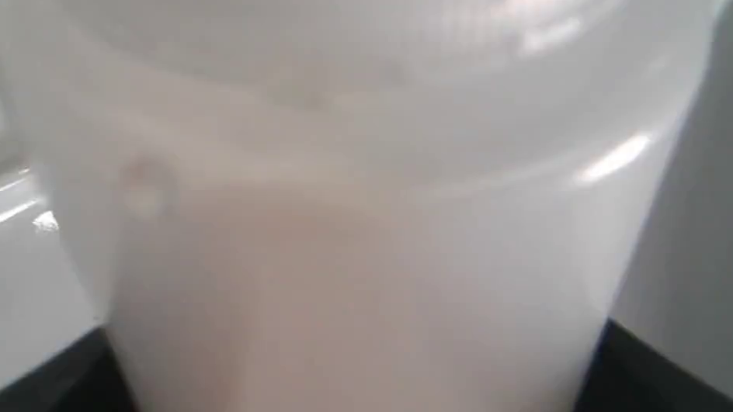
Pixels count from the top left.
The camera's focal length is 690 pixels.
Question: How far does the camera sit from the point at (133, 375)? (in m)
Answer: 0.101 meters

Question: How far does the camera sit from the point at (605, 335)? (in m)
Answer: 0.103 meters

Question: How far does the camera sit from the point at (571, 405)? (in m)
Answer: 0.109 meters

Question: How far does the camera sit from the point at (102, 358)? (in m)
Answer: 0.093 meters

